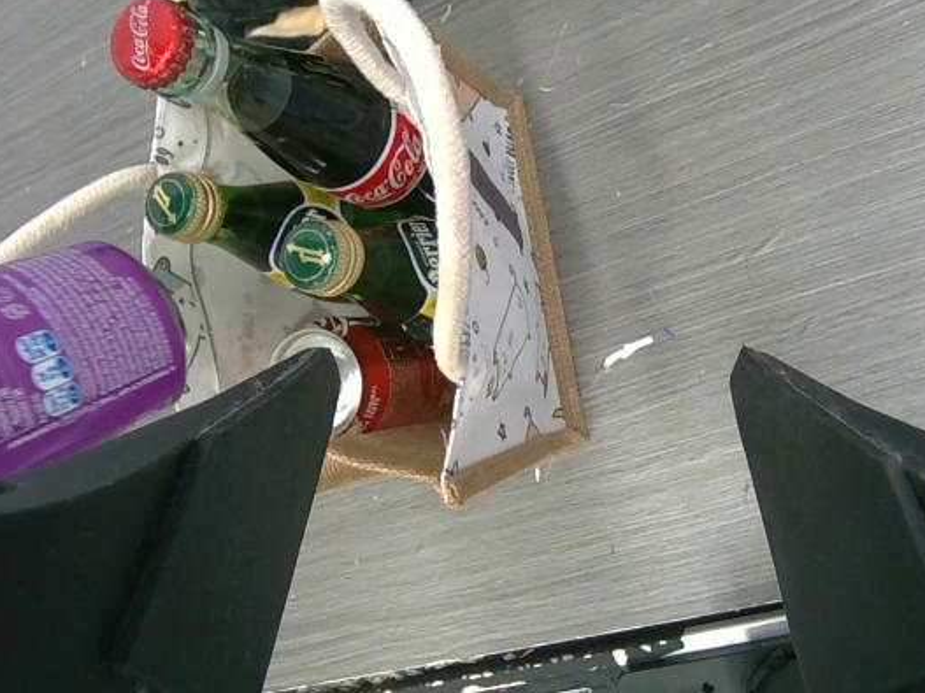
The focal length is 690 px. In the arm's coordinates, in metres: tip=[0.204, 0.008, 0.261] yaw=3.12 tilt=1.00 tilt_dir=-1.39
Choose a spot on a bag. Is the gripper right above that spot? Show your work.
Bag: pixel (502, 346)
Spot straight below the gripper: (672, 351)
Error right in the image ≈ -0.061 m
Error up in the image ≈ 0.003 m
Image right, in the arm's axes = (cos(yaw), sin(yaw)) = (cos(3.12), sin(3.12)) = (-1.000, 0.022)
Image up, in the arm's axes = (-sin(yaw), cos(yaw)) = (-0.022, -1.000)
Move = error right × image right + error up × image up = -0.061 × (-1.000, 0.022) + 0.003 × (-0.022, -1.000) = (0.061, -0.004) m
New position = tip + move = (0.204, 0.008) + (0.061, -0.004) = (0.265, 0.004) m
Distance to move = √(0.061² + (-0.004)²) = 0.061 m
Lined up (within 0.02 m)? 0.061 ≥ 0.02, so no
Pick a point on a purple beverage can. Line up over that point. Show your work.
Purple beverage can: pixel (85, 328)
Spot straight below the gripper: (672, 351)
Error right in the image ≈ -0.146 m
Error up in the image ≈ 0.008 m
Image right, in the arm's axes = (cos(yaw), sin(yaw)) = (cos(3.12), sin(3.12)) = (-1.000, 0.022)
Image up, in the arm's axes = (-sin(yaw), cos(yaw)) = (-0.022, -1.000)
Move = error right × image right + error up × image up = -0.146 × (-1.000, 0.022) + 0.008 × (-0.022, -1.000) = (0.146, -0.011) m
New position = tip + move = (0.204, 0.008) + (0.146, -0.011) = (0.350, -0.003) m
Distance to move = √(0.146² + (-0.011)²) = 0.146 m
Already lined up (within 0.02 m)? 0.146 ≥ 0.02, so no
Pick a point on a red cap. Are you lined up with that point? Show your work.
Red cap: pixel (155, 34)
Spot straight below the gripper: (672, 351)
Error right in the image ≈ -0.118 m
Error up in the image ≈ 0.093 m
Image right, in the arm's axes = (cos(yaw), sin(yaw)) = (cos(3.12), sin(3.12)) = (-1.000, 0.022)
Image up, in the arm's axes = (-sin(yaw), cos(yaw)) = (-0.022, -1.000)
Move = error right × image right + error up × image up = -0.118 × (-1.000, 0.022) + 0.093 × (-0.022, -1.000) = (0.116, -0.096) m
New position = tip + move = (0.204, 0.008) + (0.116, -0.096) = (0.320, -0.088) m
Distance to move = √(0.116² + (-0.096)²) = 0.151 m
Lined up (within 0.02 m)? 0.151 ≥ 0.02, so no
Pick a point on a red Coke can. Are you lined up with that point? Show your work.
Red Coke can: pixel (394, 385)
Spot straight below the gripper: (672, 351)
Error right in the image ≈ -0.123 m
Error up in the image ≈ -0.017 m
Image right, in the arm's axes = (cos(yaw), sin(yaw)) = (cos(3.12), sin(3.12)) = (-1.000, 0.022)
Image up, in the arm's axes = (-sin(yaw), cos(yaw)) = (-0.022, -1.000)
Move = error right × image right + error up × image up = -0.123 × (-1.000, 0.022) + (-0.017) × (-0.022, -1.000) = (0.123, 0.014) m
New position = tip + move = (0.204, 0.008) + (0.123, 0.014) = (0.327, 0.022) m
Distance to move = √(0.123² + 0.014²) = 0.124 m
Lined up (within 0.02 m)? 0.124 ≥ 0.02, so no
